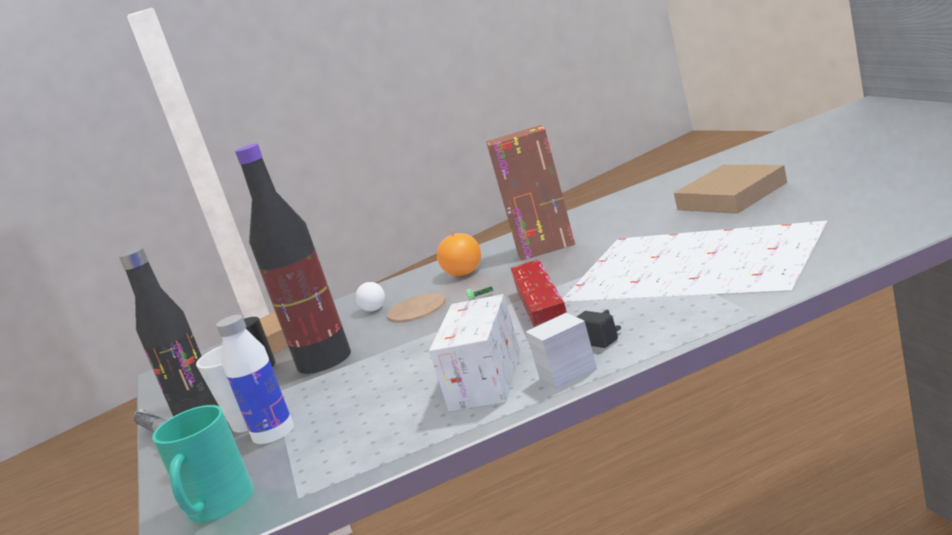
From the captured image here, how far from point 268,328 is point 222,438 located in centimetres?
43.4

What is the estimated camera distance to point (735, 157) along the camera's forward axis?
165.3cm

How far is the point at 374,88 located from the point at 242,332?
3.492m

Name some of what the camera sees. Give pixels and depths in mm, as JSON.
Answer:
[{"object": "bottle", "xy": [291, 273], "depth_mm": 1230}, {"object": "ball", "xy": [370, 296], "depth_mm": 1412}]

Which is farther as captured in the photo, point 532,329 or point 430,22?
point 430,22

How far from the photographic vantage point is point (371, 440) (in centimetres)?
104.9

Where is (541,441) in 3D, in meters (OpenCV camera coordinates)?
(0.186, 0.498, 2.784)

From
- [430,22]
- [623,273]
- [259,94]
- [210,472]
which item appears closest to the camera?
[210,472]

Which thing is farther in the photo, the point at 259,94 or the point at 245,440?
the point at 259,94

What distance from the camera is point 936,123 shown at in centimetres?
151.9

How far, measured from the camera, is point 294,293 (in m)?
1.238

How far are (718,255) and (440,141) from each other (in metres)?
3.506

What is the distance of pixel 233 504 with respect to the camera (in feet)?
3.243

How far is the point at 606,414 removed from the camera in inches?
111.12

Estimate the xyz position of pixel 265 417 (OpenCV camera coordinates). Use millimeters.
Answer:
(-239, 170, 1105)

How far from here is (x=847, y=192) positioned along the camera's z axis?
1.346 m

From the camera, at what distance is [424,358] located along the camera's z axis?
3.992ft

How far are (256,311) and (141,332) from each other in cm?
122.2
